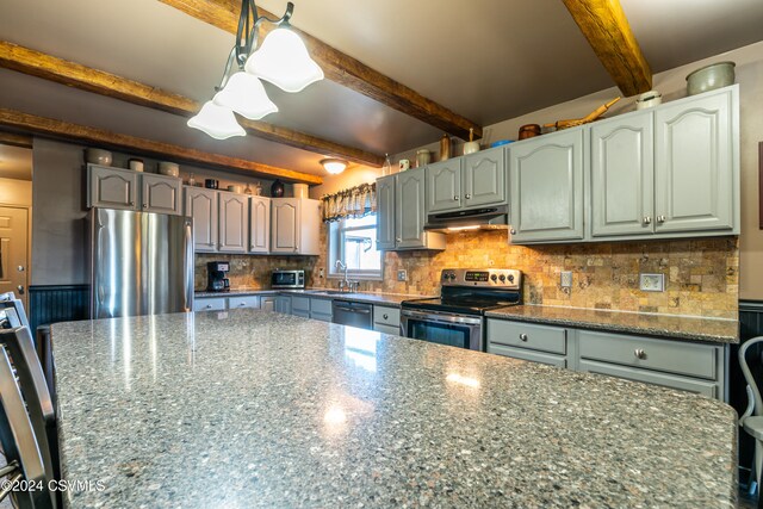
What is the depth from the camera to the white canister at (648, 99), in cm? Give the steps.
Edge pixels: (635, 103), (661, 96)
Actual span across the view ≈ 15.7 cm
Span in pixels = √((661 - 635)² + (103 - 96)²) = 27 px
Focal length ≈ 370 px
Depth = focal length × actual span / span in pixels = 370 × 15.7 / 27 = 215.1 cm
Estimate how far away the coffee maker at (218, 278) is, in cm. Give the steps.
Edge pixels: (218, 261), (218, 292)
Actual span across the view ≈ 37.6 cm
Span in pixels = 292 - 261 = 31 px
Depth = focal length × actual span / span in pixels = 370 × 37.6 / 31 = 448.8 cm
